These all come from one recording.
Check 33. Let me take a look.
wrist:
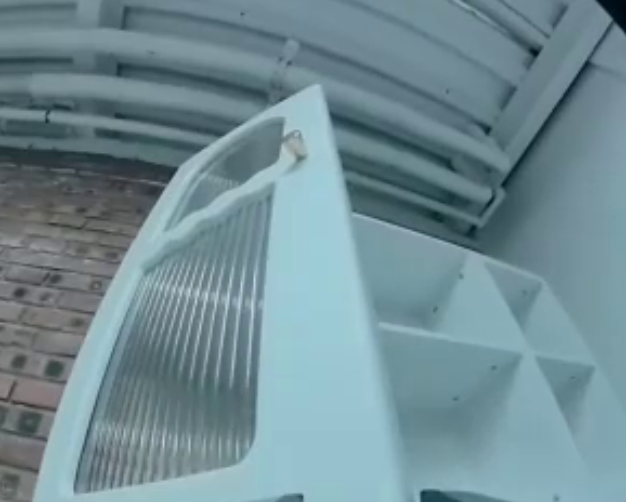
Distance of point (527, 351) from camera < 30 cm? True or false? false
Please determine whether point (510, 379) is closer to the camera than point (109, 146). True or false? true
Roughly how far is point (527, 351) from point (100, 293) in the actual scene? 95.9 cm
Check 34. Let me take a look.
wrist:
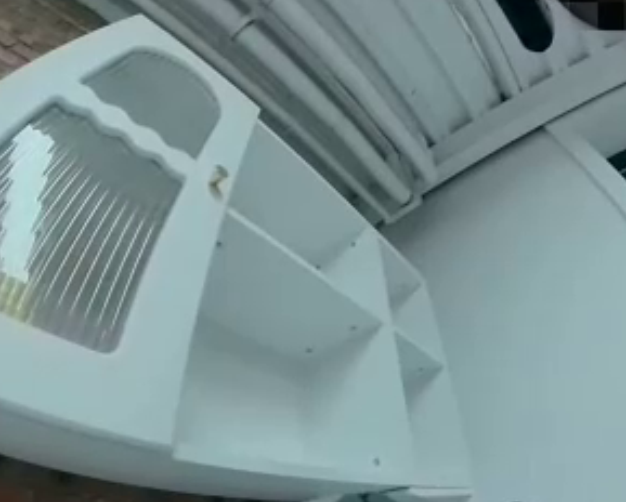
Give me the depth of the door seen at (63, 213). 27.1 cm
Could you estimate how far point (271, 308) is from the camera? 60.4 cm
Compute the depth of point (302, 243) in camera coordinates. 90.9 cm
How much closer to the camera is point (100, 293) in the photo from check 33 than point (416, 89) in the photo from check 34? 85.1 cm
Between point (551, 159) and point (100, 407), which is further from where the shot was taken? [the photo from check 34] point (551, 159)
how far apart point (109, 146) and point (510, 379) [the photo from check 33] 156.2 cm
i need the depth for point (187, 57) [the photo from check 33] 103.9 cm
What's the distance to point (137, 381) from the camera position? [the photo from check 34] 22.4 cm
